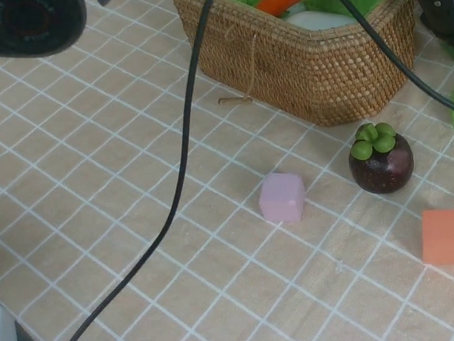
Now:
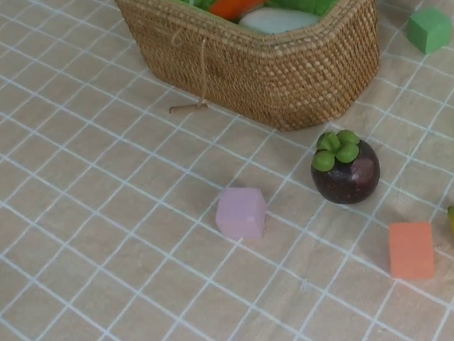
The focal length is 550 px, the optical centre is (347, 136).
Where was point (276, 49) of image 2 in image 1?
[322, 44]
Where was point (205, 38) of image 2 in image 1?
[256, 33]
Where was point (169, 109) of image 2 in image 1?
[218, 101]
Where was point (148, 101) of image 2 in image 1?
[196, 95]
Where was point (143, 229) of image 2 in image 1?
[189, 210]
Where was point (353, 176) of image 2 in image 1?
[389, 166]
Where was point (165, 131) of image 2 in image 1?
[211, 123]
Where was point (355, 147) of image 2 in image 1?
[392, 139]
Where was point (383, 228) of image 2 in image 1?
[415, 218]
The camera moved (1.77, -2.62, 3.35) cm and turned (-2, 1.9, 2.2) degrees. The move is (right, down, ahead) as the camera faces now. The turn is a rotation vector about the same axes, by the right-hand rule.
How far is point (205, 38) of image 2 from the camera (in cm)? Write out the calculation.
In image 1: (256, 33)
Lens distortion: small
With the camera's turn undone = (256, 33) rotated by (2, -1.9, -2.2) degrees = (232, 16)
Shift in x = 232 − 205 = 27 px
Pixels from centre = 232 − 347 = -115 px
Depth = (focal length × move right − pixels from centre × move ahead) / shift = (550 × 1.77 − (-115) × 3.35) / 27 = (973.5 − (-385.25)) / 27 = 1358.75 / 27 = 50.3 cm
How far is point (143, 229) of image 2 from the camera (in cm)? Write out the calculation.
In image 1: (189, 210)
Lens distortion: small
With the camera's turn undone = (189, 210) rotated by (2, -1.9, -2.2) degrees = (172, 198)
Shift in y = 198 − 229 = -31 px
Pixels from centre = 198 − 136 = 62 px
Depth = (focal length × move down − pixels from centre × move ahead) / shift = (550 × (-2.62) − 62 × 3.35) / (-31) = (-1441 − 207.7) / (-31) = -1648.7 / (-31) = 53.2 cm
